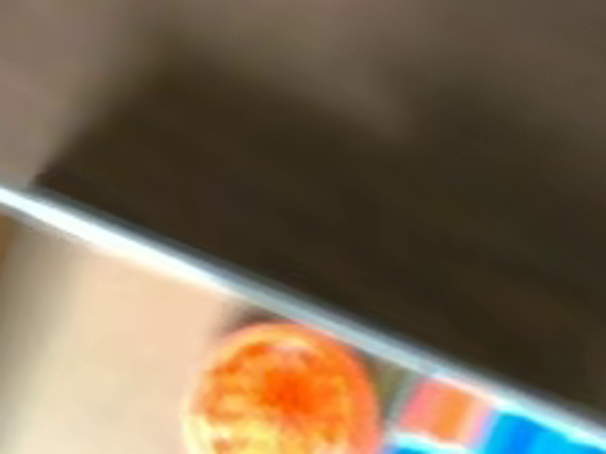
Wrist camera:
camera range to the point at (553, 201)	27.6 cm
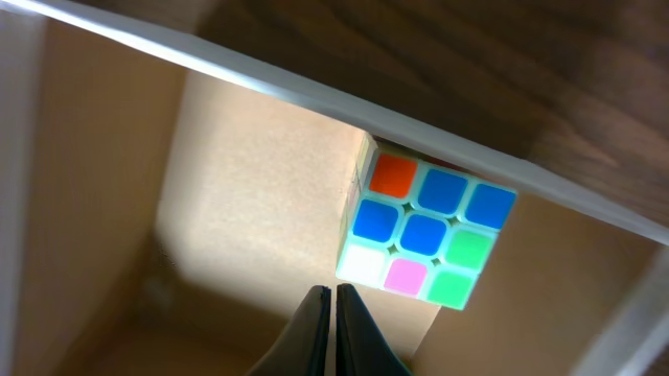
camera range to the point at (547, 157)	17.8 cm
